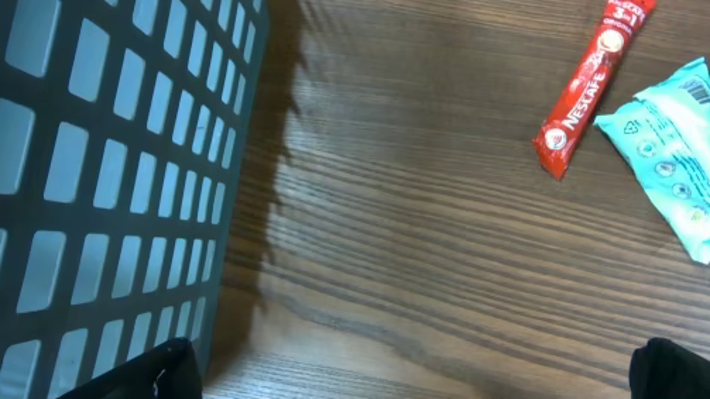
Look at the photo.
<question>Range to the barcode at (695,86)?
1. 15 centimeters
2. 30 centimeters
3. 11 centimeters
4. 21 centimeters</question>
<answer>2</answer>
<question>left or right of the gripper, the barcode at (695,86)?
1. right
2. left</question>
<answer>1</answer>
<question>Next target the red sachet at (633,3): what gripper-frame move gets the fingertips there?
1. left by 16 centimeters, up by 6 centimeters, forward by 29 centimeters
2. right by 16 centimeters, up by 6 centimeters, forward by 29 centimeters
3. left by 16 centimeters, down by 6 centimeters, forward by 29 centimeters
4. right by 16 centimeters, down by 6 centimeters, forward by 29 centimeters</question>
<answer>2</answer>
